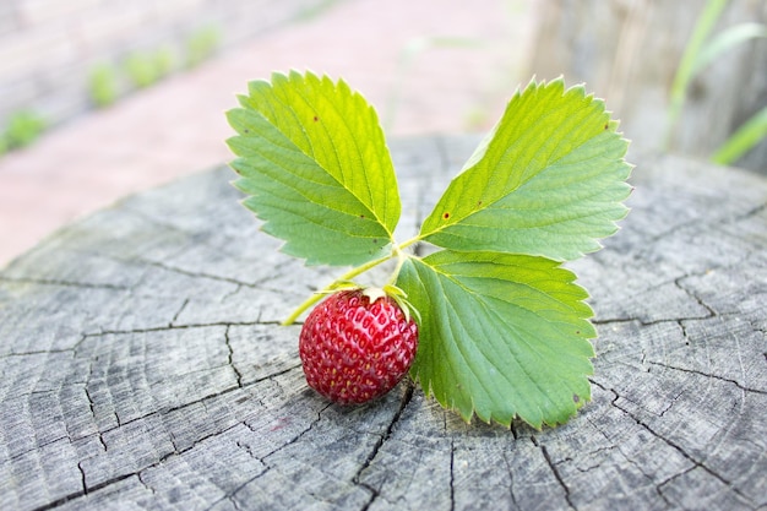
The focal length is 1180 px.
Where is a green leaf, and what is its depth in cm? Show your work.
Location: (538, 180)
Edge pixels: (442, 246), (616, 124)
Size in pixels = √((616 − 442)² + (246 − 124)²) = 213 px
Real size ≈ 4.6 cm
Depth = focal length × real size ÷ size in pixels = 1180 × 4.6 ÷ 213 = 25.5 cm
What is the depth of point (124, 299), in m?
0.305
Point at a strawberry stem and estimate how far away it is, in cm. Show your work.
Location: (332, 287)
Edge pixels: (281, 324), (397, 249)
Size in pixels = √((397 − 281)² + (324 − 249)²) = 138 px
Real size ≈ 3.1 cm
Depth = focal length × real size ÷ size in pixels = 1180 × 3.1 ÷ 138 = 26.5 cm
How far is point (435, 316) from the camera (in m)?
0.256
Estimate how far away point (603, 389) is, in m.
0.259
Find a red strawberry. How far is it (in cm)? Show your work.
Location: (357, 346)
Edge pixels: (308, 381), (403, 311)
Size in pixels = √((403 − 308)² + (381 − 311)²) = 118 px
Real size ≈ 2.5 cm
Depth = focal length × real size ÷ size in pixels = 1180 × 2.5 ÷ 118 = 25.0 cm
